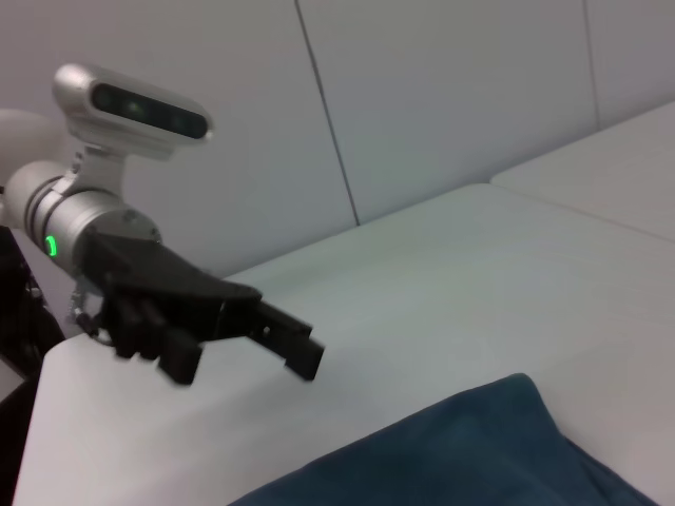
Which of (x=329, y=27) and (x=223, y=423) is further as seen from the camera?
(x=329, y=27)

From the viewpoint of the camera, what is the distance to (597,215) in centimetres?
65.8

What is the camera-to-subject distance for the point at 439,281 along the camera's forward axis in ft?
2.049

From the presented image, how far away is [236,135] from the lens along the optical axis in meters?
0.773

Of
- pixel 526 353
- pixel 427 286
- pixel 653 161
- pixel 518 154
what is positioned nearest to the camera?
pixel 526 353

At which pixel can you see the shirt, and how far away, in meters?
[475,454], 0.388 meters

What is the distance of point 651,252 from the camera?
1.827 ft

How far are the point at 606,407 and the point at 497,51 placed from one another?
58.1 centimetres

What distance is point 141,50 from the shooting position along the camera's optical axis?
0.710 m

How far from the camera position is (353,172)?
0.838 meters

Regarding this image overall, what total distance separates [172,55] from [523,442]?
0.561 metres

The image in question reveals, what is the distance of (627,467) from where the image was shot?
1.150 feet

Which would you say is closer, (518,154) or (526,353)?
(526,353)

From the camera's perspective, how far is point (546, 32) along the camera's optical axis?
863mm

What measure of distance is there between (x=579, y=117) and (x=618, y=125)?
0.176 feet

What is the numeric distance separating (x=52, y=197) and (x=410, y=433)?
0.892 feet

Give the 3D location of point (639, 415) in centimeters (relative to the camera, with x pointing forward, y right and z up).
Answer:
(38.3, 17.6, -9.5)

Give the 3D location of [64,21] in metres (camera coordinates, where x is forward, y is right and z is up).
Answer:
(0.679, -0.293, 0.248)
